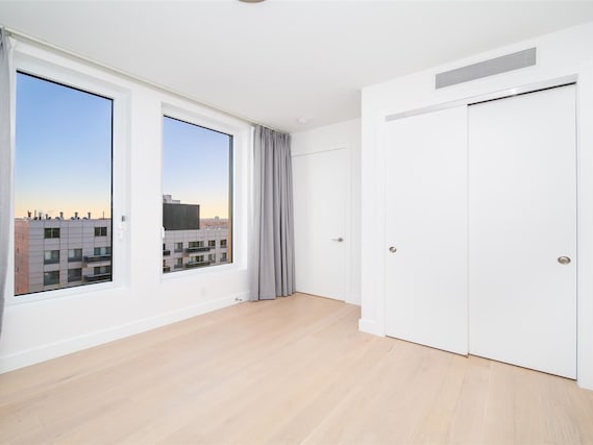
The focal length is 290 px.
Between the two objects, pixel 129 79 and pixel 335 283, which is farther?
pixel 335 283

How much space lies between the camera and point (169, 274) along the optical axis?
327cm

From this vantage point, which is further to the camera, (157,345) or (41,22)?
(157,345)

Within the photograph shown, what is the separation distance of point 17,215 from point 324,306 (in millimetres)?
3239

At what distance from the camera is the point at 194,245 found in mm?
3610

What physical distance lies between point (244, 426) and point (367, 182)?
2.29m

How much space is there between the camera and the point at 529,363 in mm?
2262

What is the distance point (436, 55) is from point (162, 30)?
2138 mm

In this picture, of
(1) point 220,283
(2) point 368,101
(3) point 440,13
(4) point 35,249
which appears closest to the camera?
(3) point 440,13

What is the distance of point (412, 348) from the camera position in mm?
2618

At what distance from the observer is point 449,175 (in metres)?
2.57

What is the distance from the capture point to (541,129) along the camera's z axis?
7.35 feet

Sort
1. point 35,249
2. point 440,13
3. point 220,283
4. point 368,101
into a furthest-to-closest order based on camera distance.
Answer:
1. point 220,283
2. point 368,101
3. point 35,249
4. point 440,13

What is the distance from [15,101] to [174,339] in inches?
92.5

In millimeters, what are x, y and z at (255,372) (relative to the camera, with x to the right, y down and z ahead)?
(-306, 1120, 2162)

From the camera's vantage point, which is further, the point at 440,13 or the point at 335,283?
the point at 335,283

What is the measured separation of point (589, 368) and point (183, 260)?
3.67 meters

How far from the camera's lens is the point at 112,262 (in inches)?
110

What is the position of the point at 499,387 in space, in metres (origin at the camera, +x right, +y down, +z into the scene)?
(1.39, 1.13, 2.03)

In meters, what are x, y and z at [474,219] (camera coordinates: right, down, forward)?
(1.50, -0.03, 2.49)

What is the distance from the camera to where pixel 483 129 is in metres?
2.46

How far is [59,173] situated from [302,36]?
7.73 feet

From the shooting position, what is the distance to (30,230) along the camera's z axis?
2.34m
